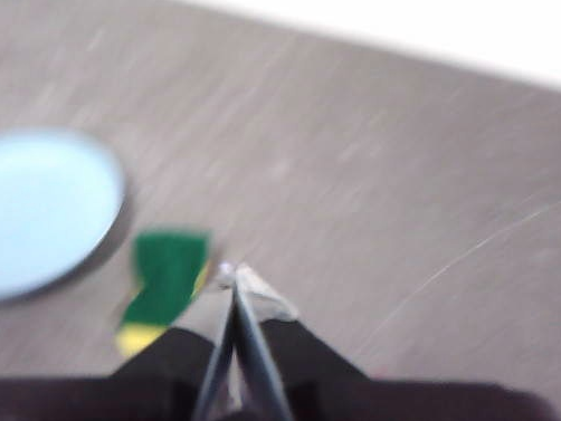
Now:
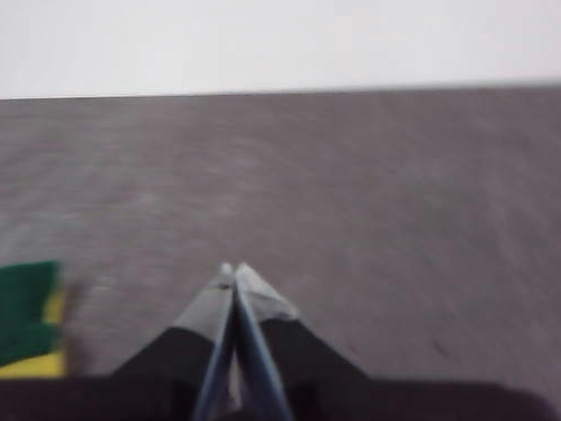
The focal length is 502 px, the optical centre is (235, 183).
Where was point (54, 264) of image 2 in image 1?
[210, 233]
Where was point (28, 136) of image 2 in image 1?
[182, 53]
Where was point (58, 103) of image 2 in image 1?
[210, 13]
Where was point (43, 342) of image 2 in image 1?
hidden
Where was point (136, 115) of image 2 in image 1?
[282, 51]
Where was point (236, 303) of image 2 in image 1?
on the gripper
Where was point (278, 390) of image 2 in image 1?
on the gripper
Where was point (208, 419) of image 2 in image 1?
on the gripper
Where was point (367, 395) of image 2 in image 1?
on the gripper
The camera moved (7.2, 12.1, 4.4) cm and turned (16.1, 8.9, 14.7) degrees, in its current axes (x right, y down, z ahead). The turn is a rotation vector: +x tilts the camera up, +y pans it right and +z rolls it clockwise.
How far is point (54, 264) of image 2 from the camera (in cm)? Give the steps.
In image 1: (210, 233)
Lens distortion: small
Corrected for the turn = (210, 233) rotated by (-16.1, -8.9, -14.7) degrees = (160, 401)
Parallax in y = 401 - 264 = 137 px
Pixels from centre = 401 - 183 = 218 px
Depth = (focal length * move down - pixels from centre * move ahead) / parallax = (502 * 12.1 - 218 * 4.4) / 137 = (6074.2 - 959.2) / 137 = 5115 / 137 = 37.3 cm
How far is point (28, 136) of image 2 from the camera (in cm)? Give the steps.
In image 1: (182, 53)
Lens distortion: small
Corrected for the turn = (182, 53) rotated by (-16.1, -8.9, -14.7) degrees = (90, 222)
Parallax in y = 222 - 136 = 86 px
Pixels from centre = 222 - 183 = 39 px
Depth = (focal length * move down - pixels from centre * move ahead) / parallax = (502 * 12.1 - 39 * 4.4) / 86 = (6074.2 - 171.6) / 86 = 5902.6 / 86 = 68.6 cm
